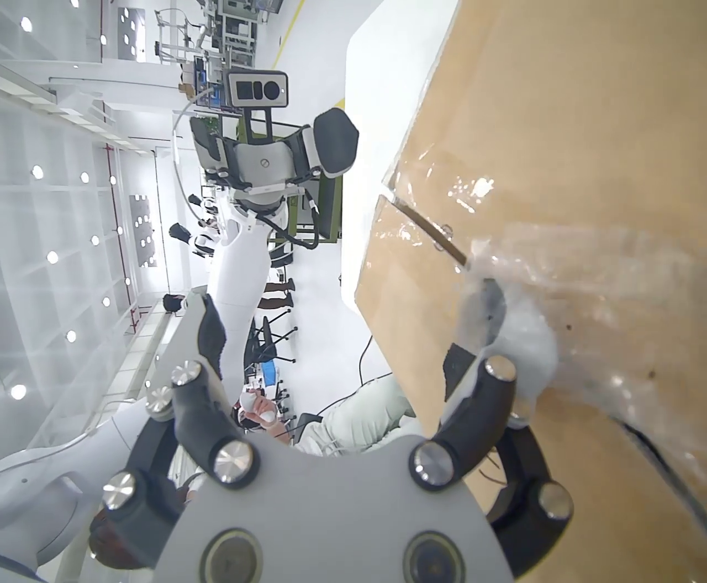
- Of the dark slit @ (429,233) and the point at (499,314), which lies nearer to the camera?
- The point at (499,314) is nearer.
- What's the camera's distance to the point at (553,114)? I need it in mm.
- 88 mm or so.
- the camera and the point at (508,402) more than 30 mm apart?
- Yes.
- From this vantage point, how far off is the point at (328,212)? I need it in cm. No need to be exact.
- I'd say 192 cm.
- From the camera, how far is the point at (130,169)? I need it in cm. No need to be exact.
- Roughly 555 cm from the viewpoint.
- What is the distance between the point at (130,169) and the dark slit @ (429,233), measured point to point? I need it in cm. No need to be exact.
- That's roughly 755 cm.
